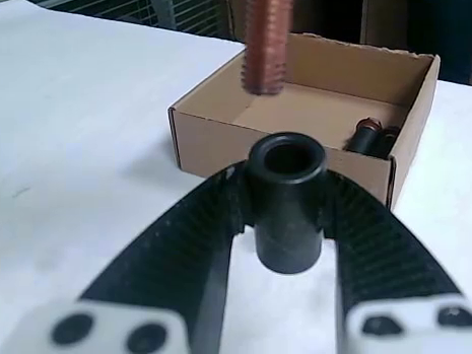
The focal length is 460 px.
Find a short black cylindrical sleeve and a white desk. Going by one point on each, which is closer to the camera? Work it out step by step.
Short black cylindrical sleeve: at (288, 217), depth ≈ 12.1 cm
White desk: at (61, 91), depth ≈ 41.9 cm
Comparison: 12.1 < 41.9
Closer: short black cylindrical sleeve
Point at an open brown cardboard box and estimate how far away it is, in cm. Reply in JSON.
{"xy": [213, 139], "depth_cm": 30.3}
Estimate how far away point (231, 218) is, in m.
0.117
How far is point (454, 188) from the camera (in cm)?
30.3
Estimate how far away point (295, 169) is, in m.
0.130
